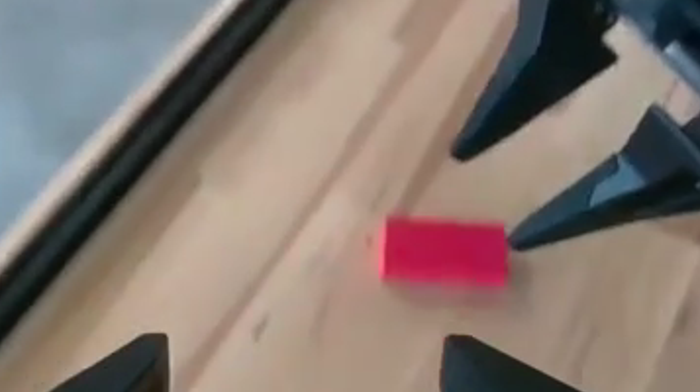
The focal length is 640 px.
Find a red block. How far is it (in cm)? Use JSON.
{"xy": [444, 251], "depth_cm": 31.7}
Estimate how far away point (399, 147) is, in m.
0.363
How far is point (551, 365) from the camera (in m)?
0.300
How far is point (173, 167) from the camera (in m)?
0.371
